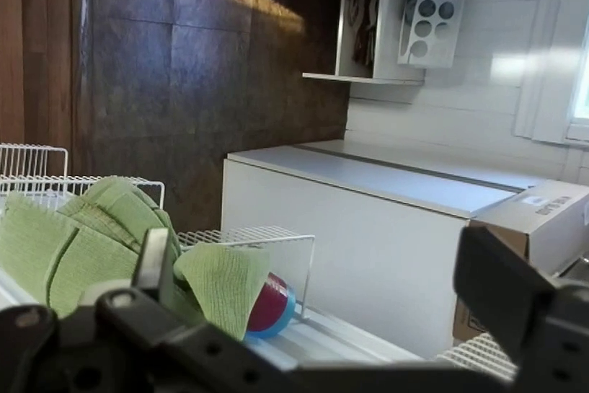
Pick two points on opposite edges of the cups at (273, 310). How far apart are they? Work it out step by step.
Real size ≈ 7.2 cm
Edges: (260, 338), (286, 283)
Apparent size = √((286 - 260)² + (338 - 283)²) = 61 px
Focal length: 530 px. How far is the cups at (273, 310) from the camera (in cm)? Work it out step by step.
Depth = focal length × real size / apparent size = 530 × 7.2 / 61 = 62.6 cm
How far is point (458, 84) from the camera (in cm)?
168.0
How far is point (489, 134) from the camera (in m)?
1.621
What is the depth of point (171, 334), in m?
0.098
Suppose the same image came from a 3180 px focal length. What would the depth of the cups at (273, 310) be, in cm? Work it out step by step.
Depth = focal length × real size / apparent size = 3180 × 7.2 / 61 = 375.3 cm
